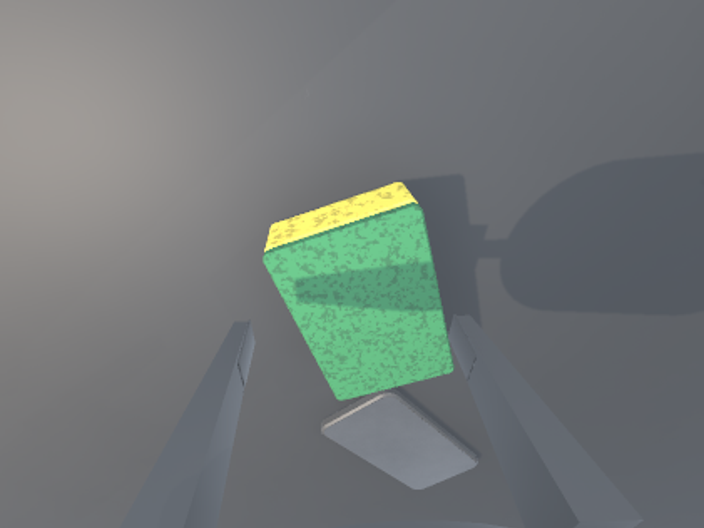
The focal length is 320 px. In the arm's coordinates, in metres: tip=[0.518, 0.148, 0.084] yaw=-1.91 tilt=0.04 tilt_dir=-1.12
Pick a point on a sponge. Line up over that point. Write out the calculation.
Sponge: at (363, 291)
Going straight down, the gripper lands at: (346, 288)
Gap right in the image: about 0.008 m
Gap up in the image: about -0.001 m
Image right, in the arm's axes = (cos(yaw), sin(yaw)) = (cos(-1.91), sin(-1.91)) = (-0.333, -0.943)
Image up, in the arm's axes = (-sin(yaw), cos(yaw)) = (0.943, -0.333)
Move = gap right * image right + gap up * image up = 0.008 * (-0.333, -0.943) + (-0.001) * (0.943, -0.333) = (-0.004, -0.007) m
New position = tip + move = (0.518, 0.148) + (-0.004, -0.007) = (0.514, 0.141) m
Distance to move = sqrt((-0.004)^2 + (-0.007)^2) = 0.008 m
Already lined up (within 0.02 m)? 0.008 < 0.02, so yes
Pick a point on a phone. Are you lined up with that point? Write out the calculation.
Phone: at (398, 440)
Going straight down, the gripper lands at: (346, 288)
Gap right in the image: about 0.049 m
Gap up in the image: about -0.177 m
Image right, in the arm's axes = (cos(yaw), sin(yaw)) = (cos(-1.91), sin(-1.91)) = (-0.333, -0.943)
Image up, in the arm's axes = (-sin(yaw), cos(yaw)) = (0.943, -0.333)
Move = gap right * image right + gap up * image up = 0.049 * (-0.333, -0.943) + (-0.177) * (0.943, -0.333) = (-0.183, 0.013) m
New position = tip + move = (0.518, 0.148) + (-0.183, 0.013) = (0.335, 0.161) m
Distance to move = sqrt((-0.183)^2 + 0.013^2) = 0.183 m
Lined up (within 0.02 m)? 0.183 >= 0.02, so no
